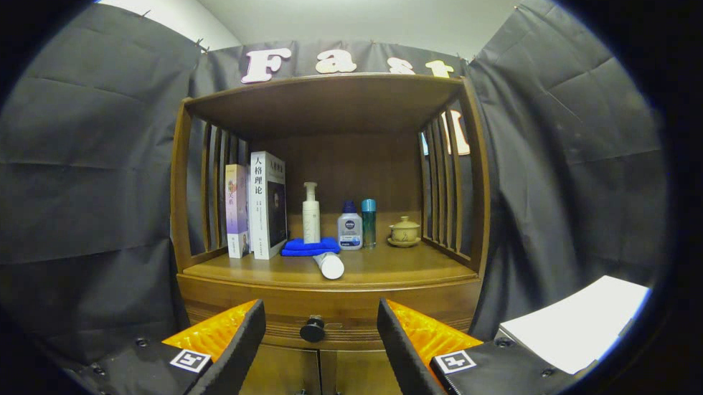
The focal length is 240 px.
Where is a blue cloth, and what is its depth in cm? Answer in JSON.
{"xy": [298, 249], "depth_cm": 53.1}
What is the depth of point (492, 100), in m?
1.118
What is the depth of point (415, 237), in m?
0.585
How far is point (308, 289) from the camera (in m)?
0.342
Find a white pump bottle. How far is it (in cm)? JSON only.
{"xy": [310, 206], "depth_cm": 60.5}
